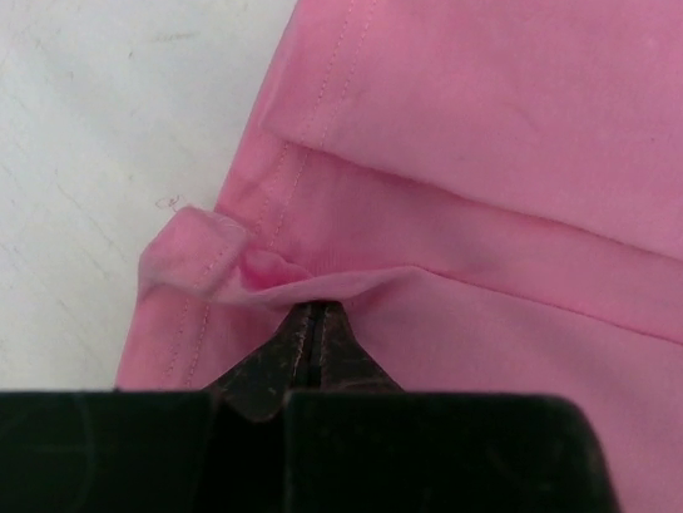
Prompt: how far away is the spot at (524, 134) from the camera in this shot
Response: 0.138 metres

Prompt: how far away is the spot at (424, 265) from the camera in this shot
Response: 0.148 metres

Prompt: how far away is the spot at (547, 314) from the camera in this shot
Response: 0.142 metres

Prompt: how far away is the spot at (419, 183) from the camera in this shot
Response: 0.146 metres

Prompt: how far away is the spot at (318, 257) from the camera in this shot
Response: 0.153 metres

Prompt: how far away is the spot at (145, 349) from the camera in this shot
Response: 0.163 metres

